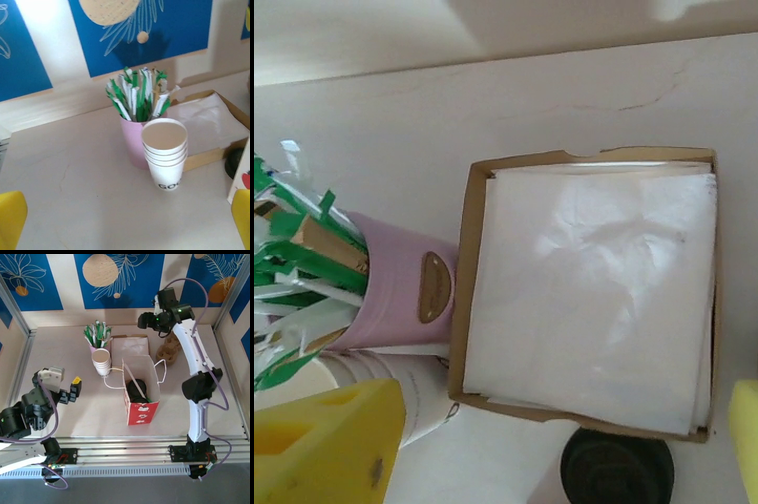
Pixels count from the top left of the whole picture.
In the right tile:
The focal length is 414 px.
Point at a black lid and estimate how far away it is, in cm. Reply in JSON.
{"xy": [617, 470], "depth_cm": 31.1}
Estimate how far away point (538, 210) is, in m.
0.373
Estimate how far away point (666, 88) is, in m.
0.381
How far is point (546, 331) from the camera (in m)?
0.354
